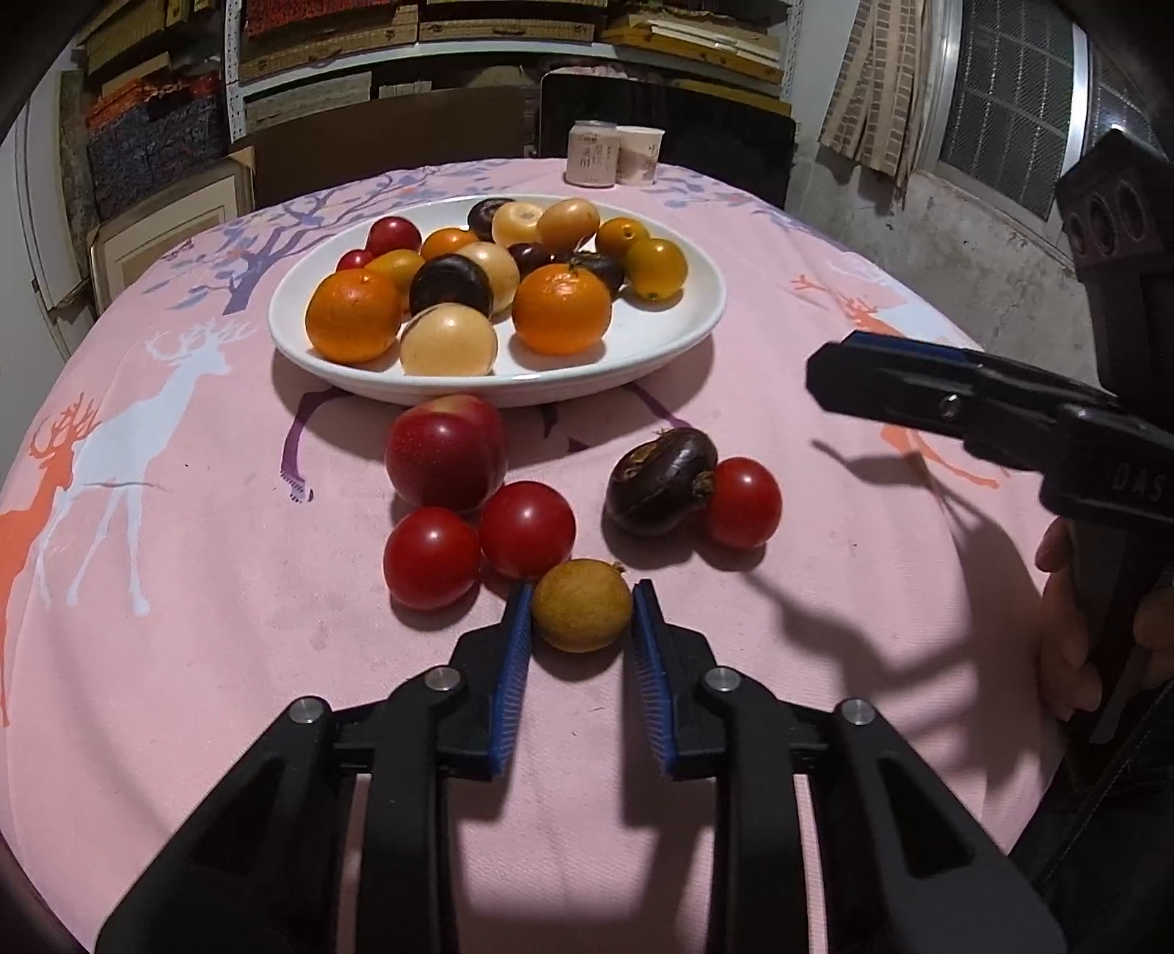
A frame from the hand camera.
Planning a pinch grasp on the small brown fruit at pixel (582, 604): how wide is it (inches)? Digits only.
1.0
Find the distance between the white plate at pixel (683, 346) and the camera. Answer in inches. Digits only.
6.8
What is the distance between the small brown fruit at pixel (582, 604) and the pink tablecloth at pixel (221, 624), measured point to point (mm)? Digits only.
122
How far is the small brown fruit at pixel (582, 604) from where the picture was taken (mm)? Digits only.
108
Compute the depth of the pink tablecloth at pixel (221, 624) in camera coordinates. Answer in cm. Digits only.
11.0
